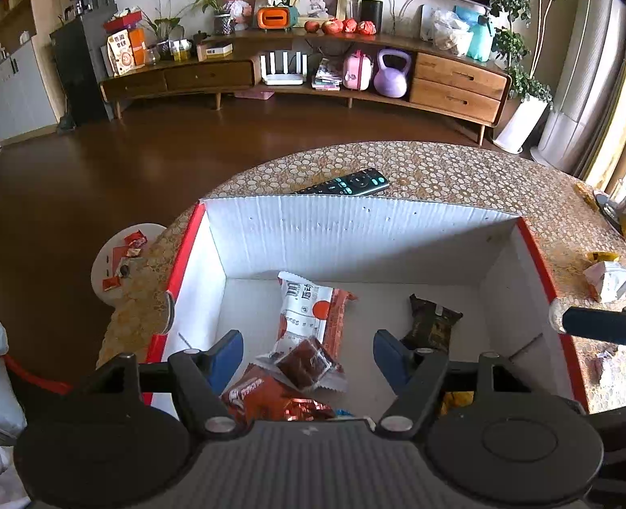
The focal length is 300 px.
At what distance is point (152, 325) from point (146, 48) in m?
2.129

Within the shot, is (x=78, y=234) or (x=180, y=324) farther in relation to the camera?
(x=78, y=234)

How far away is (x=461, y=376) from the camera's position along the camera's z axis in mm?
84

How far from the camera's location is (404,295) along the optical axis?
0.291 m

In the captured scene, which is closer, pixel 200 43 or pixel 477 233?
pixel 477 233

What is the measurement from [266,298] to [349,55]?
150.2 centimetres

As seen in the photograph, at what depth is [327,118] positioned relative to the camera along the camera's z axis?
1551mm

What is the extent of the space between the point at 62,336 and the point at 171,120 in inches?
55.19

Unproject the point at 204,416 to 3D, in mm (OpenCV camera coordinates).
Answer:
(-25, 37, 60)

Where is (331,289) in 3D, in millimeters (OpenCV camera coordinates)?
(16, 30, 260)

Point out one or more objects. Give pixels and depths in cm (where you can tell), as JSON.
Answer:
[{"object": "orange foil packet", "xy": [268, 394], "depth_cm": 18.3}, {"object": "white-and-orange packet", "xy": [302, 313], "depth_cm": 24.6}, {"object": "pebble-patterned worktop", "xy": [453, 172], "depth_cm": 43.9}, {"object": "clear-wrapped brown snack", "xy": [308, 364]}, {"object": "remote control", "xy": [348, 182], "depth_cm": 38.1}, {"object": "dark packet", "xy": [431, 322], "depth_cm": 23.9}]

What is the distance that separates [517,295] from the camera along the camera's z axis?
21.8cm

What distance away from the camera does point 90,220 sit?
1.117 meters

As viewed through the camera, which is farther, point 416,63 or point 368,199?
point 416,63

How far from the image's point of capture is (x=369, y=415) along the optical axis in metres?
0.217

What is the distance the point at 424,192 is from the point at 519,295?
0.733ft

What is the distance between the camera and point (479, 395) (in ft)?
0.206

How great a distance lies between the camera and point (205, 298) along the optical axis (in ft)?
0.778
